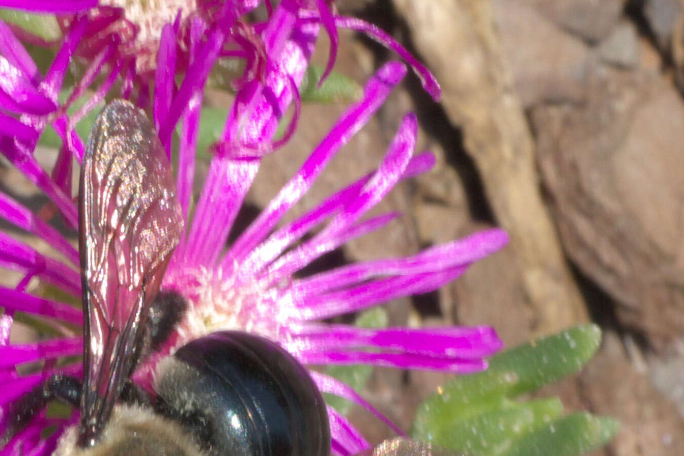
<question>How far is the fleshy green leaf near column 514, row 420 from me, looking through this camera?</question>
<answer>13.5cm</answer>
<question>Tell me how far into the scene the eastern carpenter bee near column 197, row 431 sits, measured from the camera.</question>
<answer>11.1cm</answer>
